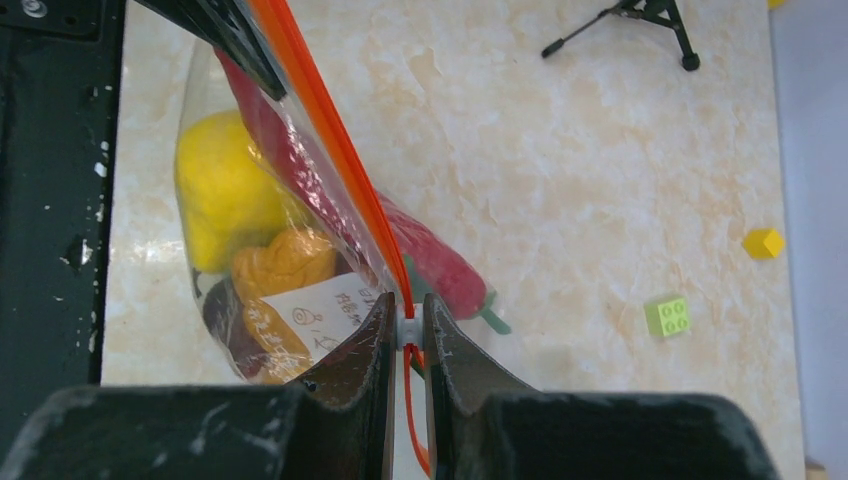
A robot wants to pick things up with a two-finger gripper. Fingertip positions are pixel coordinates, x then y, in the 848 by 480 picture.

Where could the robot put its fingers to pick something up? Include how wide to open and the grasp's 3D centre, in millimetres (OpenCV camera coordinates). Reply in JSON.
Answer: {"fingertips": [[744, 261], [766, 225]], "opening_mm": 59, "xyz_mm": [384, 0, 495]}

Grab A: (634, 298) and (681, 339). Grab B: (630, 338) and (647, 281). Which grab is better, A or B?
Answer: A

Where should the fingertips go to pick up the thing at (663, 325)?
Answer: [[662, 347], [664, 289]]

